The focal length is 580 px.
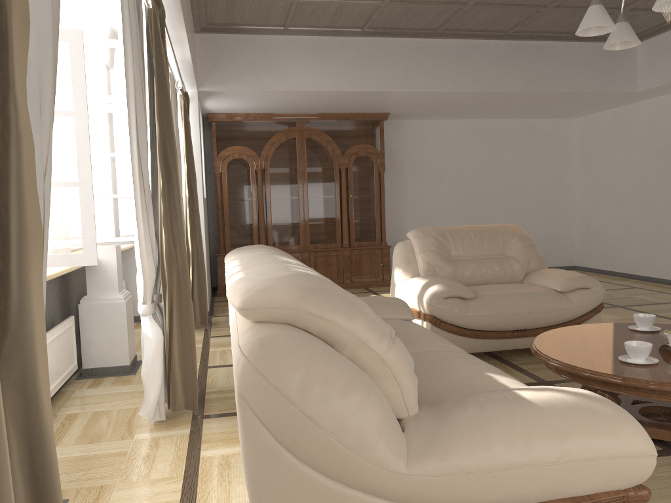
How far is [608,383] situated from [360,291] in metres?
5.16

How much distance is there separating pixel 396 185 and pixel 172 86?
4.28m

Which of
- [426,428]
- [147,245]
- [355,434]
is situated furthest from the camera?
[147,245]

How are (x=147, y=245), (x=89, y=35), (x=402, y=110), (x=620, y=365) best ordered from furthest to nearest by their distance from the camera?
(x=402, y=110), (x=89, y=35), (x=147, y=245), (x=620, y=365)

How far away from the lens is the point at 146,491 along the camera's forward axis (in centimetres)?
226

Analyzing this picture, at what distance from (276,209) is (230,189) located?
637 millimetres

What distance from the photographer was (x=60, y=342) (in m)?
3.42

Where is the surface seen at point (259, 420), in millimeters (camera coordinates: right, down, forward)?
(-170, 378, 1302)

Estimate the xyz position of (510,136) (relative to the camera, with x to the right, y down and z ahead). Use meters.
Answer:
(2.60, -1.71, 8.64)

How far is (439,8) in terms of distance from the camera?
5.42 meters

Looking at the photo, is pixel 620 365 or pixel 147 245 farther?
pixel 147 245

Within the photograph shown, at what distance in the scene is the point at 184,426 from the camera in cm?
294

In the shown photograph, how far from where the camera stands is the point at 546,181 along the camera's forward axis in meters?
8.79

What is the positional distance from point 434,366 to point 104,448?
1614 millimetres

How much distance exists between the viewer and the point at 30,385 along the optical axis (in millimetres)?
868

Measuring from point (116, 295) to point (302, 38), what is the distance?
3.42m

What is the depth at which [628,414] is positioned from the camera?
1.48 meters

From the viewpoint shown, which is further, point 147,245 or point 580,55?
point 580,55

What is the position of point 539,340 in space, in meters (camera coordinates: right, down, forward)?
(1.00, 0.43, 2.84)

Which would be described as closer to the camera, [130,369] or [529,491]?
[529,491]

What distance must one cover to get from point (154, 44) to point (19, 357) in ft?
7.90

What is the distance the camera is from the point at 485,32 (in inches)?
245

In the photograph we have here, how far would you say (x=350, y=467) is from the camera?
4.24 feet
